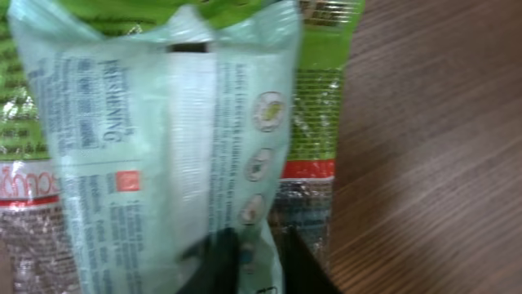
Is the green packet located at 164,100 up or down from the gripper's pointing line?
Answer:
up
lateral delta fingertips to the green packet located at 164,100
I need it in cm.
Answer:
2.9 left
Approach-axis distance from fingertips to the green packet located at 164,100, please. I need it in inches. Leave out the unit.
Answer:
0.4
